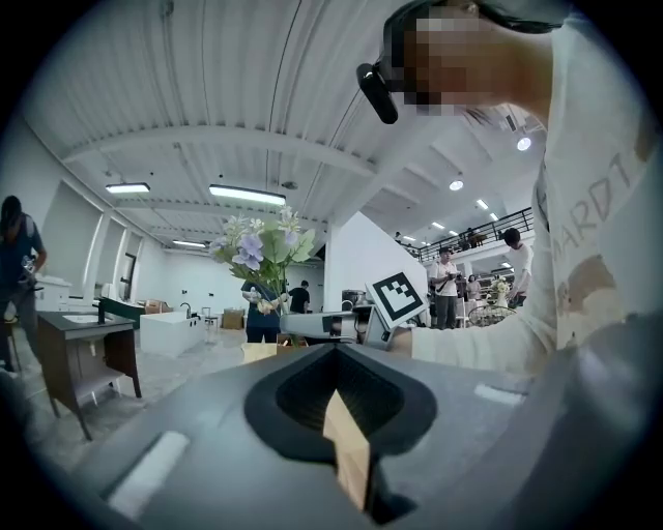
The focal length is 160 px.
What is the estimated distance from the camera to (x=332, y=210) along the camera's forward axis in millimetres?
3138

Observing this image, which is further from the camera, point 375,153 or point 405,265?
point 405,265

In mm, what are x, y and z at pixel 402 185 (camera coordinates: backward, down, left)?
(-6260, -3645, -3107)

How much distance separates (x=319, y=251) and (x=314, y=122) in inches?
146.37

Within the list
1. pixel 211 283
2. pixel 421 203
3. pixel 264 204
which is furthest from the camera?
pixel 421 203

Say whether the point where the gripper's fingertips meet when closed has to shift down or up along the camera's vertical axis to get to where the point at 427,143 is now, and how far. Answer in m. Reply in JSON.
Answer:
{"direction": "up", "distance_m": 1.300}

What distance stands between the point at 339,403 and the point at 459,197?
8646mm

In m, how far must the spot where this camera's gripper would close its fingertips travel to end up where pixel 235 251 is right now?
0.192

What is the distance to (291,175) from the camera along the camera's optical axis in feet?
7.001

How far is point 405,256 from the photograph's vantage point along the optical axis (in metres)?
5.185

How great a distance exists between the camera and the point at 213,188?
5.955 feet

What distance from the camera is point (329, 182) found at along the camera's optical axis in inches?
91.32

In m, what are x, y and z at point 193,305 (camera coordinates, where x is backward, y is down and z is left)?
(-4.067, 1.310, 4.638)

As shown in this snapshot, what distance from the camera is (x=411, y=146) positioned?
50.05 inches

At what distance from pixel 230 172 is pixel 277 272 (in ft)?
8.764

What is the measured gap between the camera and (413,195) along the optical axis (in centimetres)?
674.0

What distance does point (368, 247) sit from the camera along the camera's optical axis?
4315mm

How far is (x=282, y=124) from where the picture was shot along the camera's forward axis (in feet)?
4.340

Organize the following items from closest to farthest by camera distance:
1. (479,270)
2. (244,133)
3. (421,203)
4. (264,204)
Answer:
1. (244,133)
2. (264,204)
3. (479,270)
4. (421,203)

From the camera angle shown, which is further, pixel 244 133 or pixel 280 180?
pixel 280 180

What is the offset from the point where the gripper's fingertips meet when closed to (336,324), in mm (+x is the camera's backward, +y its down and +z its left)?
(-75, 18, 5)

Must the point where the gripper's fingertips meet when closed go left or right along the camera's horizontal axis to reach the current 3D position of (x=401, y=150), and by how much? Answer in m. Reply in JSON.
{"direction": "right", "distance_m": 0.722}

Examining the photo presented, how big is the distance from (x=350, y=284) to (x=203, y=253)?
4898 millimetres

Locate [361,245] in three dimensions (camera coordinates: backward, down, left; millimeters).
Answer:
(-4159, -557, -744)

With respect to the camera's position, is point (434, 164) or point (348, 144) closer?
point (348, 144)

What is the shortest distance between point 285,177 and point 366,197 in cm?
127.8

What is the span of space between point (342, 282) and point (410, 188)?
5.961 meters
